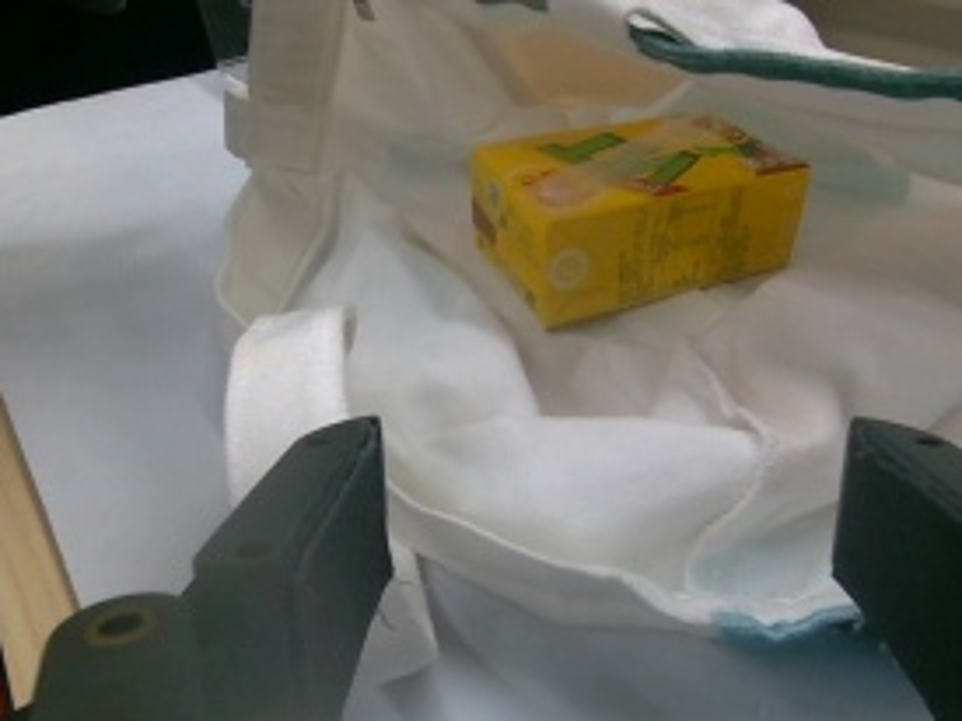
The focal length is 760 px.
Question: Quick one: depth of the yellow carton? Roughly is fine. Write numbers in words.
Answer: twenty-four centimetres

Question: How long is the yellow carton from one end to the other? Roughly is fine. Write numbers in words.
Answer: twelve centimetres

